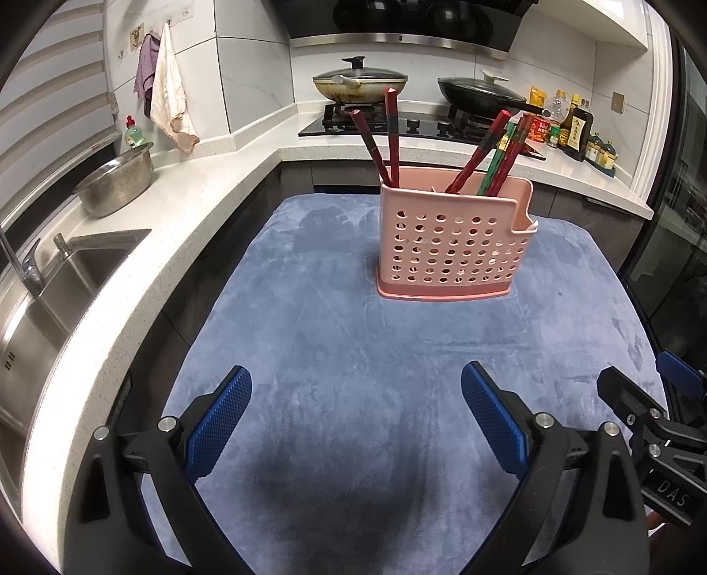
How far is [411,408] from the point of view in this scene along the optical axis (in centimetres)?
23.8

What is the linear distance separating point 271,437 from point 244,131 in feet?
2.54

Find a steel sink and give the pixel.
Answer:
(52, 283)

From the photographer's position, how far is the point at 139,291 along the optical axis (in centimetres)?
26.8

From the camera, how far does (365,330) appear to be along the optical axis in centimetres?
30.4

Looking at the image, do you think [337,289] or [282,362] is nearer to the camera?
[282,362]

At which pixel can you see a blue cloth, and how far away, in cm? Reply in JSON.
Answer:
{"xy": [354, 354], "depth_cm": 28.3}

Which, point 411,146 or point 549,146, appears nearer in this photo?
point 411,146

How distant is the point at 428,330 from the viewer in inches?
11.80

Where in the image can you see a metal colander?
(117, 178)

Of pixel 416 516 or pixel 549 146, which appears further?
pixel 549 146

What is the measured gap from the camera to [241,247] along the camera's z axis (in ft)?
1.73

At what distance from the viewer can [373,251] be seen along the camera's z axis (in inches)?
15.68

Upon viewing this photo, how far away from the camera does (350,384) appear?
0.851 feet

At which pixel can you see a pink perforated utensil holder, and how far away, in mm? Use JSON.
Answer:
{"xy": [452, 238], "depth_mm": 263}

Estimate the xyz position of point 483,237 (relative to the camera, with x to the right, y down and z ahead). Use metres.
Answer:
(0.136, -0.052, 0.260)

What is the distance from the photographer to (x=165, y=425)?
0.06 metres

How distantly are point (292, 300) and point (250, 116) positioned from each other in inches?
27.58

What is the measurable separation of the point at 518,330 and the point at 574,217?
668 mm

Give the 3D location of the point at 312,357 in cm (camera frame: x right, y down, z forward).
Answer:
(-4.5, 7.4, 28.1)

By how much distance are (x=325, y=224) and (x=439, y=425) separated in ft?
1.15
